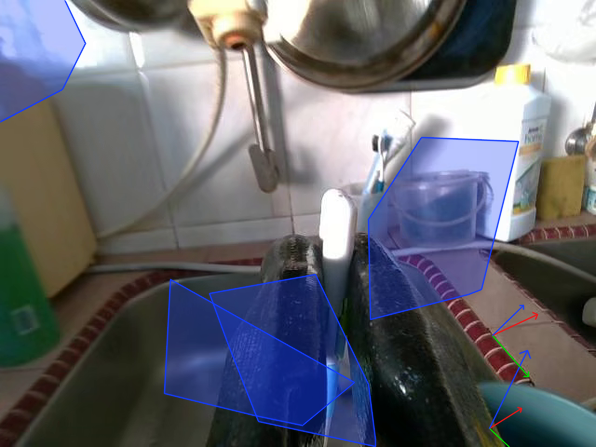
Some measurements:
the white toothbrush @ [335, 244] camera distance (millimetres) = 83
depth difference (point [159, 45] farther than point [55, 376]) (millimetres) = 151
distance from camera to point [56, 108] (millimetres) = 525
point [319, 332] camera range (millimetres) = 63
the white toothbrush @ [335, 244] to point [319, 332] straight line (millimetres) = 25
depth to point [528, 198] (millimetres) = 500
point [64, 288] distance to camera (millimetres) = 501
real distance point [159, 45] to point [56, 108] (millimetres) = 174
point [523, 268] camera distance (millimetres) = 522
